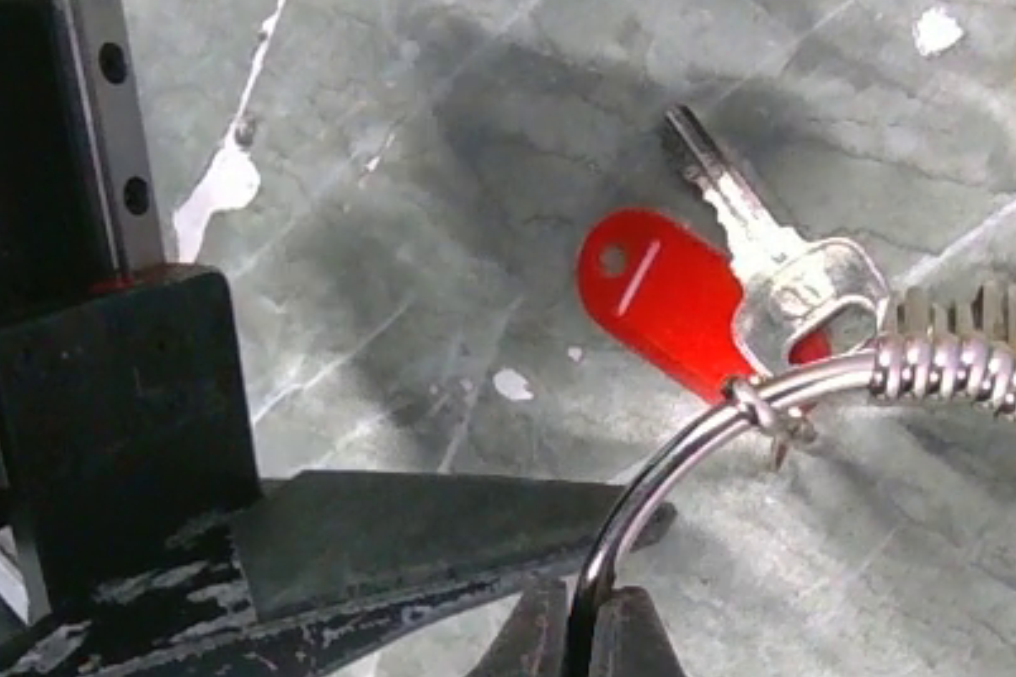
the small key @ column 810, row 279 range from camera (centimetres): 17.3
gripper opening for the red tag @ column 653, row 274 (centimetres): 2.2
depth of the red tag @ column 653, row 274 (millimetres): 186
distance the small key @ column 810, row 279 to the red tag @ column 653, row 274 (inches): 1.1
